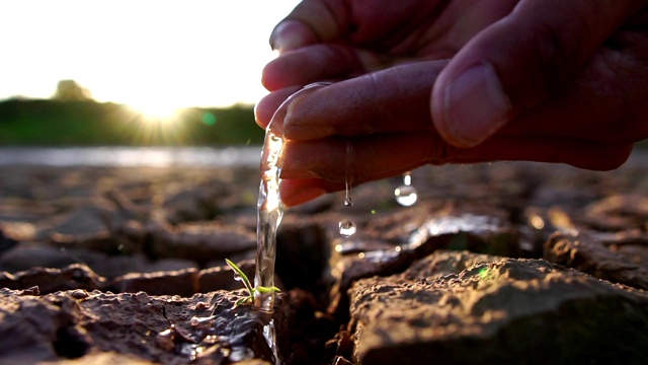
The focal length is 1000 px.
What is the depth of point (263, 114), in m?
0.508
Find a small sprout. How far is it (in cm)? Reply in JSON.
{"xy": [248, 286], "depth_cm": 40.5}
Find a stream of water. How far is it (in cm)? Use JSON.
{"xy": [270, 201], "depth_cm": 45.0}
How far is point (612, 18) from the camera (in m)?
0.400
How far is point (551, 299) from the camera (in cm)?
34.1
